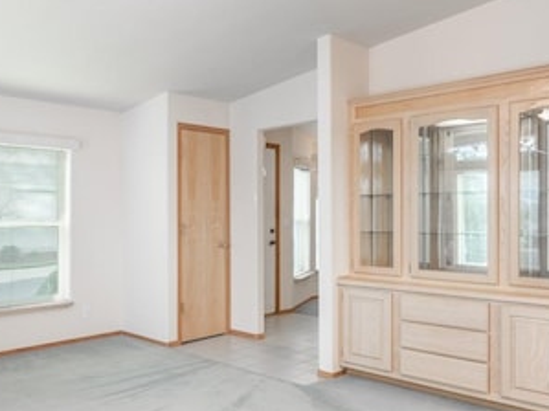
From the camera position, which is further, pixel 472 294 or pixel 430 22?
pixel 430 22

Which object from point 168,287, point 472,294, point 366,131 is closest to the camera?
point 472,294

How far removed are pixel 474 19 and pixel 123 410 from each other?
3.62 metres

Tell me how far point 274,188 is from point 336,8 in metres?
3.22

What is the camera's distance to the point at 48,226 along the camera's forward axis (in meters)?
5.07

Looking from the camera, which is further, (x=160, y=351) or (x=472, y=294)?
(x=160, y=351)

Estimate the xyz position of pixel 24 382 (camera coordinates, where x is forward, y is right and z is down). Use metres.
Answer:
(3.88, -1.86, 1.32)

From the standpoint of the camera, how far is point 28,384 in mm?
3836

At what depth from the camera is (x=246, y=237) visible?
215 inches

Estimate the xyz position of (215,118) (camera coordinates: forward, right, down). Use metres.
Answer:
(5.48, -0.60, -0.88)

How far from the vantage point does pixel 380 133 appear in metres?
4.07

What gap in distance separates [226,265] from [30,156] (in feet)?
7.03

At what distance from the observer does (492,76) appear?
3.44 metres

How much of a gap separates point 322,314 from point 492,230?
4.61 ft

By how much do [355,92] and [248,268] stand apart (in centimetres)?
213

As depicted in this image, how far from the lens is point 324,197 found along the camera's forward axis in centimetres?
404

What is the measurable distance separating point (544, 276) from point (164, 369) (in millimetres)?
2831

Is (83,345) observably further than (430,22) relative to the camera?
Yes

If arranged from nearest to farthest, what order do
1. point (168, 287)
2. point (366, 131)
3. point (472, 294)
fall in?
point (472, 294)
point (366, 131)
point (168, 287)

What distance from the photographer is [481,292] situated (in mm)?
3372

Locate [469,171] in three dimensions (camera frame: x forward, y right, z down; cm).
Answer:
(369, 133, -22)

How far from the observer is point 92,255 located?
5.29 meters

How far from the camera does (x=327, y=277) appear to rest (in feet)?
13.3
